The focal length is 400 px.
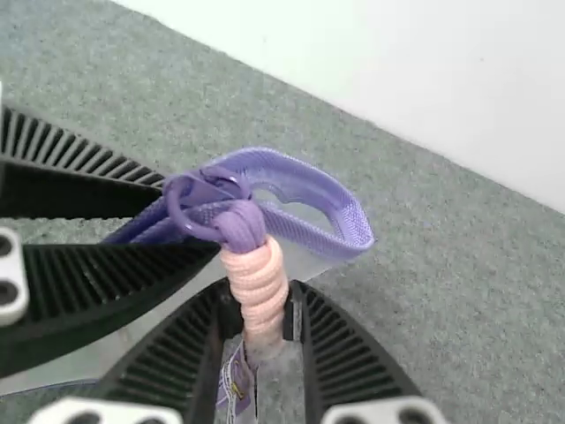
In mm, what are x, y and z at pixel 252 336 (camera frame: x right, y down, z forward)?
(-10, 33, 106)

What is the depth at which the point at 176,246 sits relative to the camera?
0.409ft

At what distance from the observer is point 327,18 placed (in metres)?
0.460

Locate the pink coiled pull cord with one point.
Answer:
(257, 275)

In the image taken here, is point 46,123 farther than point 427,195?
No

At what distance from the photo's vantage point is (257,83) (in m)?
0.508

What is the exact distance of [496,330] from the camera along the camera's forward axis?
389mm

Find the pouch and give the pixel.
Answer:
(300,199)

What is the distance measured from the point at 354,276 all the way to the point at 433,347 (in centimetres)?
9.3

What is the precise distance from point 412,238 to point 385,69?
20.5cm

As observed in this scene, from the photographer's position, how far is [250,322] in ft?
0.339

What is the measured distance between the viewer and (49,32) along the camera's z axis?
0.462 metres

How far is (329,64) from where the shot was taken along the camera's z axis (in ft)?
1.633

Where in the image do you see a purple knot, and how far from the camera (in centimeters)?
(237,225), 9.4 centimeters

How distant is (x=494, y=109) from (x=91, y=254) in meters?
0.480

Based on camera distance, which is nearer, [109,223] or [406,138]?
[109,223]

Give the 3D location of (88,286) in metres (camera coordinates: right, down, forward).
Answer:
(-0.050, 0.018, 0.098)

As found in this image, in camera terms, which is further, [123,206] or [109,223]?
[109,223]

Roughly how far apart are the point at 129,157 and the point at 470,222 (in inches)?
16.90

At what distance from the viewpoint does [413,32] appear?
0.436 metres
